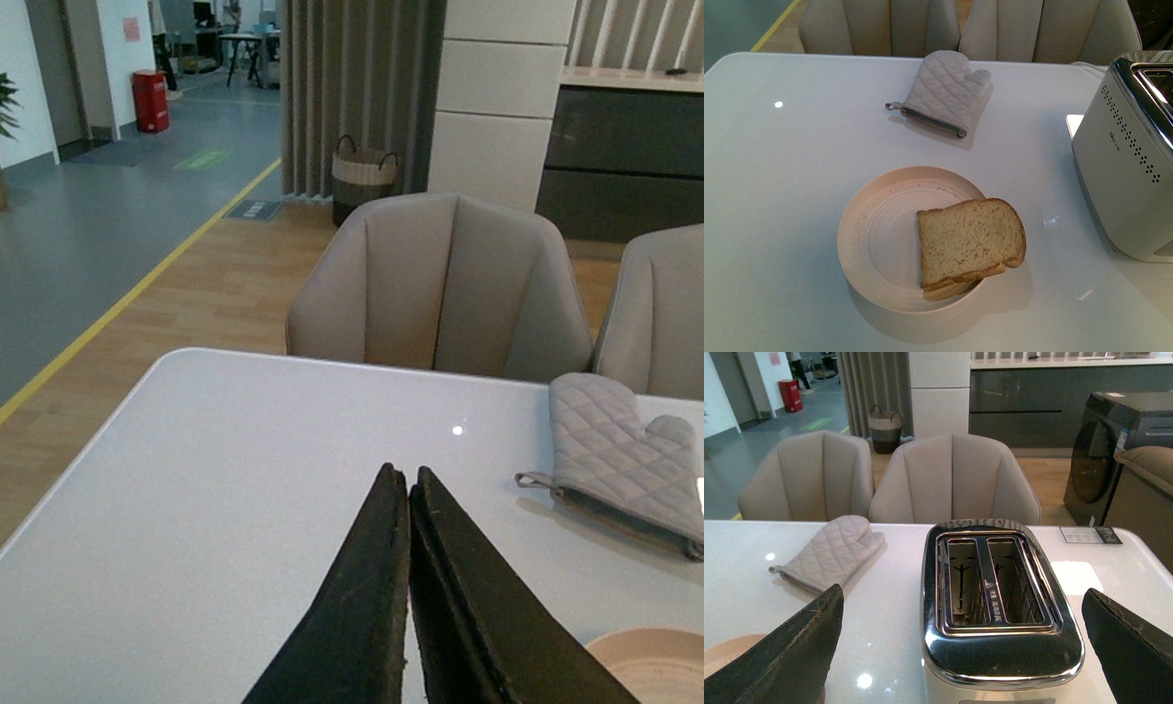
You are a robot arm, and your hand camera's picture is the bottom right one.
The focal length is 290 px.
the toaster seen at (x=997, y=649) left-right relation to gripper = Right.
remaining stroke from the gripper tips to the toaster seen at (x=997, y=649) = 94 mm.
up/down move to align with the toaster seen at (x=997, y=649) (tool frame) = 150 mm down.
